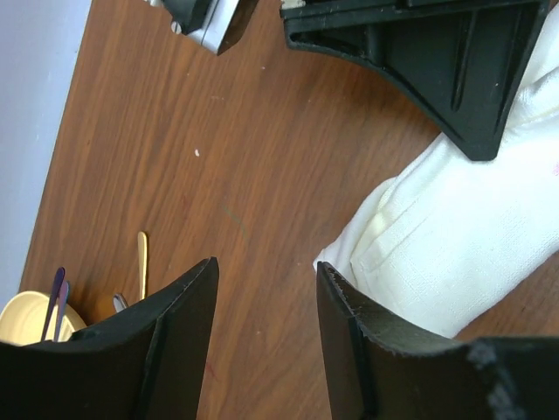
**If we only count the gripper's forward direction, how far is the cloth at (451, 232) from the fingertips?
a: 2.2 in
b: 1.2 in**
b

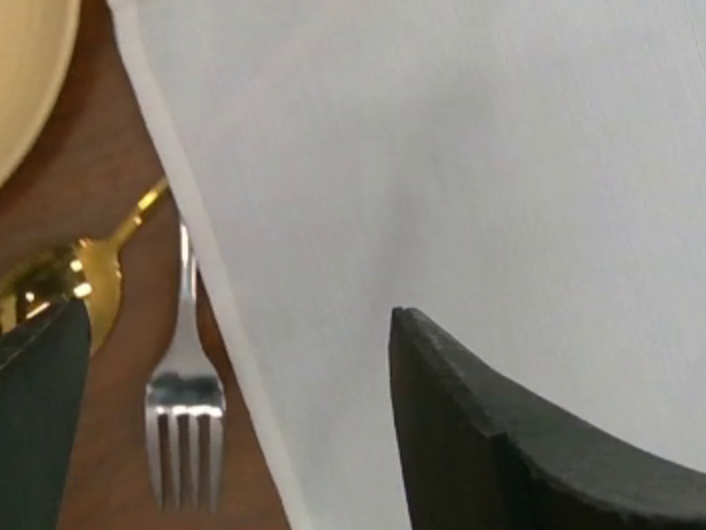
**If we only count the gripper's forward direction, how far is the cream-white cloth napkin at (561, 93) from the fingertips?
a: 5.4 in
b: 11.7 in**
a

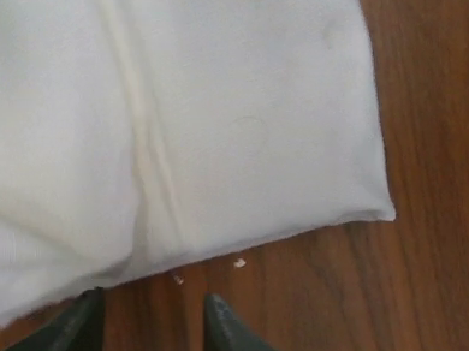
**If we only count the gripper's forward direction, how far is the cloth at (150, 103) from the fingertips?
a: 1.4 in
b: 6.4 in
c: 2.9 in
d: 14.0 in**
c

